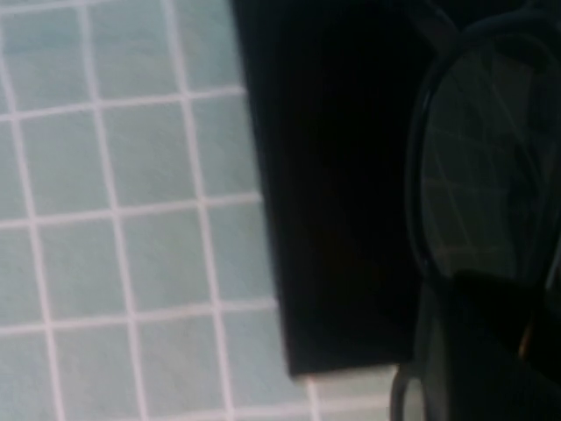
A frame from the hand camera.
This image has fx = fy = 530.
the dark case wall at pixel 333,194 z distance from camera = 21 cm.
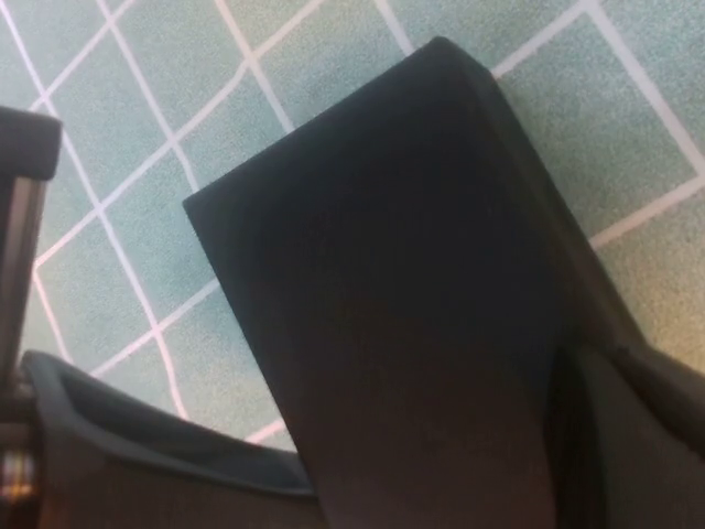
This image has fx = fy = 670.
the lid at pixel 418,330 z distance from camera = 13 cm.
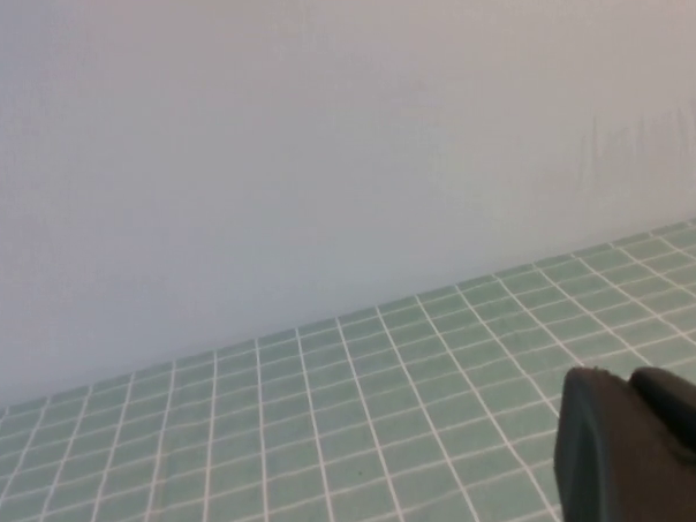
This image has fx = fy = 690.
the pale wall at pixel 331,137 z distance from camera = 74 cm.
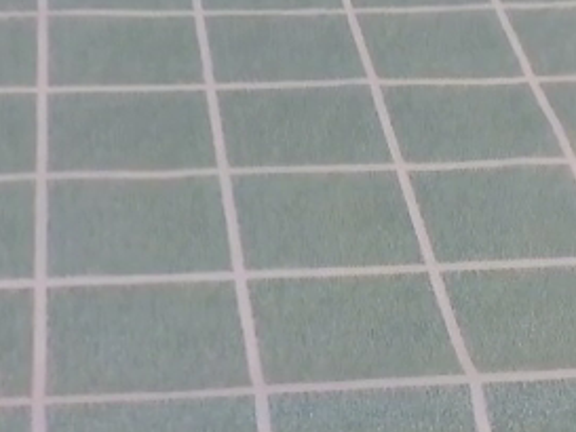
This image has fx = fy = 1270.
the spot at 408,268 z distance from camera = 32 cm.
